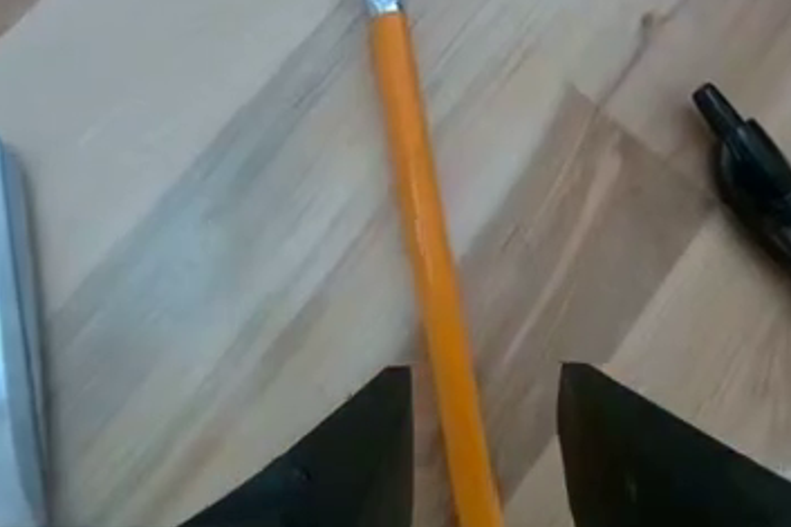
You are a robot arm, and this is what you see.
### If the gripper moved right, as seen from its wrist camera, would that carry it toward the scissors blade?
no

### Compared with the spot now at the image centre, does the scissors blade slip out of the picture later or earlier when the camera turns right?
earlier

